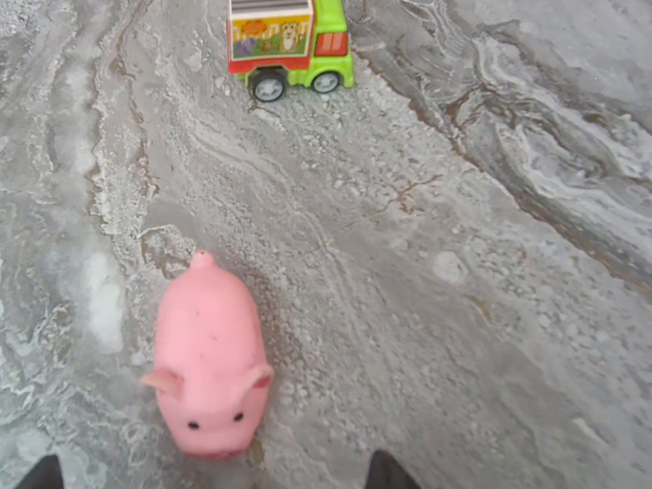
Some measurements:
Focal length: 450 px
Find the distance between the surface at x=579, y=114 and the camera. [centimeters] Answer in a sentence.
It's 19.9 centimeters away.
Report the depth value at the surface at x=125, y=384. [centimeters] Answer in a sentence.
The camera is 12.9 centimeters from the surface at x=125, y=384.
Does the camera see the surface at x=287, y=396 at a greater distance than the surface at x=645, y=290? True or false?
False.
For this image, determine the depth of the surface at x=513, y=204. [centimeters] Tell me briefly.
Approximately 17.7 centimeters.
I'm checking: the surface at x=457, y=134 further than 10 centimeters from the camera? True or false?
True.
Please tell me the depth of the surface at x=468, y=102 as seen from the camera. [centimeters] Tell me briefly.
Somewhere near 19.4 centimeters.
